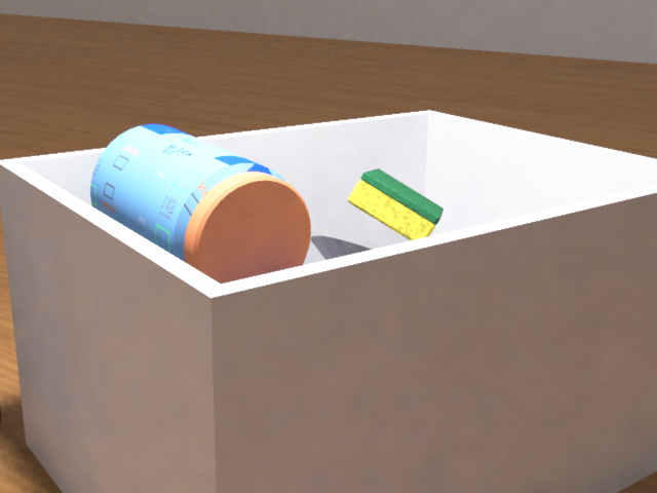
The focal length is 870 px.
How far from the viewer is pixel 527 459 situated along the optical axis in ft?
1.756

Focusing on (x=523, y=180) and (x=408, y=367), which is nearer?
(x=408, y=367)

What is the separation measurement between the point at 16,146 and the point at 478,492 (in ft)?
4.529

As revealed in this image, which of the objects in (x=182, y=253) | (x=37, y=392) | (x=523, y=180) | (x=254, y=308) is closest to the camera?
(x=254, y=308)

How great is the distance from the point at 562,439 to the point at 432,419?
0.416ft

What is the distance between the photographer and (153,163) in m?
0.542

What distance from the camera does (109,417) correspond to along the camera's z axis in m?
0.494

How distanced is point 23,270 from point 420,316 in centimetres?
29.0

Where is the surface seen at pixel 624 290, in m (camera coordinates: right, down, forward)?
(0.188, 0.028, 0.550)

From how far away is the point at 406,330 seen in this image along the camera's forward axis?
0.439 metres

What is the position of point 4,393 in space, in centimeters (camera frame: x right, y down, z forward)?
(-27.4, 12.5, 73.5)

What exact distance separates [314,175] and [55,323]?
27.7cm

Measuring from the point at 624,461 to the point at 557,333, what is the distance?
0.495 ft

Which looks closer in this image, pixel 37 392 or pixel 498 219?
pixel 37 392

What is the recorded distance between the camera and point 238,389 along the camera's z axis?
0.385m

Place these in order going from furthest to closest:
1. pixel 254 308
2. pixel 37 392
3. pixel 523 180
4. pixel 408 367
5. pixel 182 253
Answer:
1. pixel 523 180
2. pixel 37 392
3. pixel 182 253
4. pixel 408 367
5. pixel 254 308

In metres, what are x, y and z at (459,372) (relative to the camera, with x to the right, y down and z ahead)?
(0.071, 0.069, 0.474)

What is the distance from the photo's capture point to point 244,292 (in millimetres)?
373

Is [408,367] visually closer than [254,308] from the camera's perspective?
No

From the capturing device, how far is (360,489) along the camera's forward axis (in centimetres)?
45.1

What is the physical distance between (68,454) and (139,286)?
0.679ft

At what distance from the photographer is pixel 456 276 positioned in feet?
1.480

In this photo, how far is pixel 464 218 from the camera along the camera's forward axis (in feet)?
2.590
